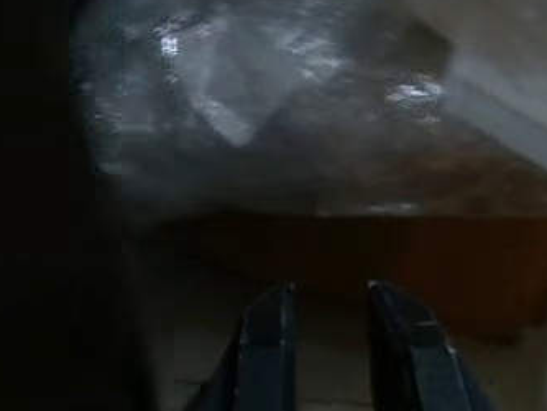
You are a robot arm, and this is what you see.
Looking at this photo, is the surface at (523, 321) farther from the camera than the surface at (360, 152)? (Y/N) -> Y.
is the surface at (409, 349) more distant from the lens than the surface at (373, 78)
(Y/N) -> N.
What's the extra depth of the surface at (544, 390) beyond the surface at (441, 138)? Round it. -> 9 inches.
Find the distance between the surface at (373, 78) and the surface at (544, 390). Round it. -> 19 inches.
Tell me how far into the scene the surface at (214, 145) sits, measured from the camera. Round it. -> 25 inches.
